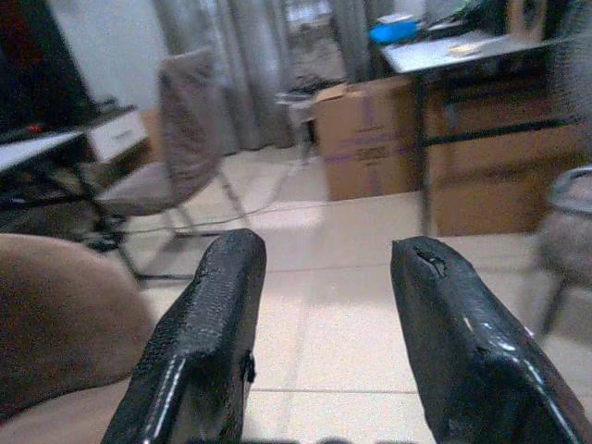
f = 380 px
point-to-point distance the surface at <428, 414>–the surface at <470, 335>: 1.0 inches
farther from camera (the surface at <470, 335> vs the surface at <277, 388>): the surface at <277, 388>
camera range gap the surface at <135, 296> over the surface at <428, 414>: 24.6 inches
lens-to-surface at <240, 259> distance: 3.0 inches
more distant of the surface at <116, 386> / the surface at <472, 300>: the surface at <116, 386>
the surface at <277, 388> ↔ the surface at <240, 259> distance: 40.4 inches
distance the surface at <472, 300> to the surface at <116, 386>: 29.6 inches
